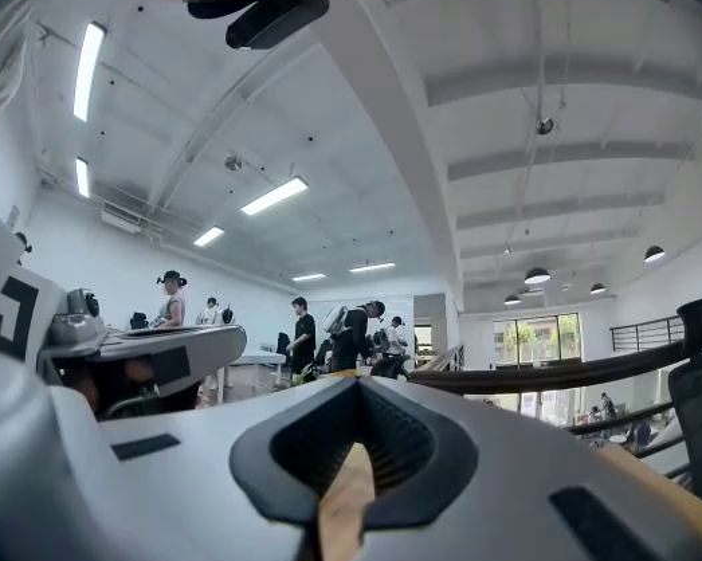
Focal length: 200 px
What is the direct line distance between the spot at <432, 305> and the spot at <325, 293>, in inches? Roughly 141.6 inches.
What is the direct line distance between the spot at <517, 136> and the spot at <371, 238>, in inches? Roughly 160.9 inches.
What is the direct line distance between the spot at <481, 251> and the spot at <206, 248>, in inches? Roughly 306.7 inches.
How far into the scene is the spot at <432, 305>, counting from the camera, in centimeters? Approximately 568.8 centimeters.
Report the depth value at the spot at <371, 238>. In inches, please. Roughly 219.6 inches from the viewpoint.
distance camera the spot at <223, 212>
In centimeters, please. Maybe 440.6 centimeters.
